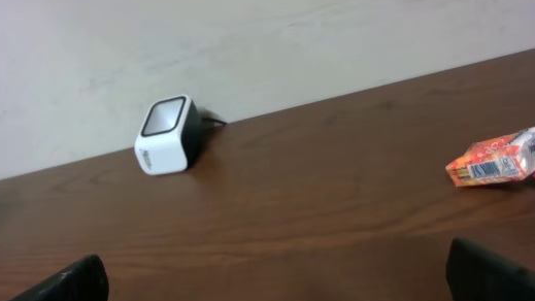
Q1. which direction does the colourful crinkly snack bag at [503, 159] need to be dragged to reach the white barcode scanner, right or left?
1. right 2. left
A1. 2

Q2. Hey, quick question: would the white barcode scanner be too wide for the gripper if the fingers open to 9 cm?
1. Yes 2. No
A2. 1

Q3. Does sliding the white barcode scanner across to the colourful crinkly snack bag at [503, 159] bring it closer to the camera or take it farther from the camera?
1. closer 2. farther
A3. 1

